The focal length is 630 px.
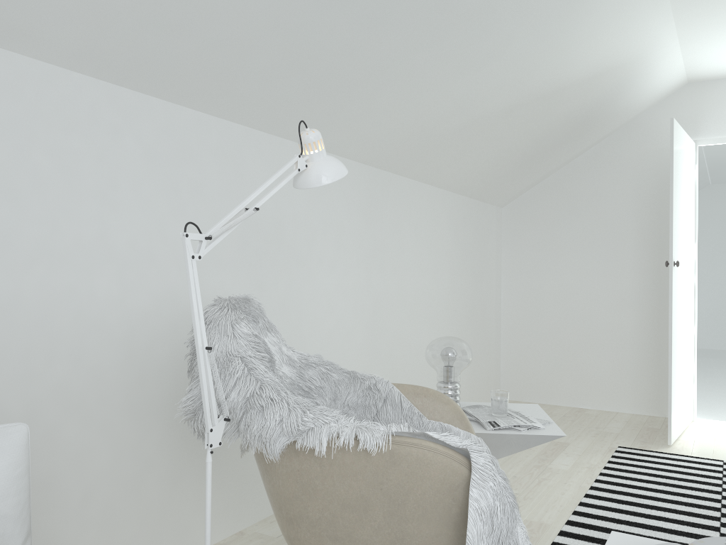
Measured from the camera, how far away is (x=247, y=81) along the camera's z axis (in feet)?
7.52

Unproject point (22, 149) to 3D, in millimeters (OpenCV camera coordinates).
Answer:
(-942, -340, 1738)

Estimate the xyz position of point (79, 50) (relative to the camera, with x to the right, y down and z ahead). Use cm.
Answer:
(-82, -64, 181)

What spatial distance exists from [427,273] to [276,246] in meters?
1.57

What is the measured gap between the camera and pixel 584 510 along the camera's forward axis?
9.11 ft

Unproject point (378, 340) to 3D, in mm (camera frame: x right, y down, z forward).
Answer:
(85, 376, 3495)

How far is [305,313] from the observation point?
2894 millimetres

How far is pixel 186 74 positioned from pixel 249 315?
92 centimetres

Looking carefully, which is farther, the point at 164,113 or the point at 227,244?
the point at 227,244

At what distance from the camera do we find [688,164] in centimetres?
433

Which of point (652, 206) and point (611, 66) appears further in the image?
point (652, 206)

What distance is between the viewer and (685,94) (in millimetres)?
4660

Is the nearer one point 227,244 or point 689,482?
point 227,244

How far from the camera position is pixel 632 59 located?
3.76 meters

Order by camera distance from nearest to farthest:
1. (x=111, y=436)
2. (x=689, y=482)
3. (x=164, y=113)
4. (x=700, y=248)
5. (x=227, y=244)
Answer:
(x=111, y=436)
(x=164, y=113)
(x=227, y=244)
(x=689, y=482)
(x=700, y=248)

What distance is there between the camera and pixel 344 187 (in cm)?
318

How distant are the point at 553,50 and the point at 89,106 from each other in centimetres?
229

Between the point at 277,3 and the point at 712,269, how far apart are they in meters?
9.34

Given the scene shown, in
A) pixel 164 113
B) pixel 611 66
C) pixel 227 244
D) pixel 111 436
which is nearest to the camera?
pixel 111 436

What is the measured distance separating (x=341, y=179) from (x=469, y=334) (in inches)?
79.8

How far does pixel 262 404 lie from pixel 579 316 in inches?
161

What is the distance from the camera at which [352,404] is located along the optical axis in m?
1.94

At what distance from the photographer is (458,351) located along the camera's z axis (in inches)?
92.5
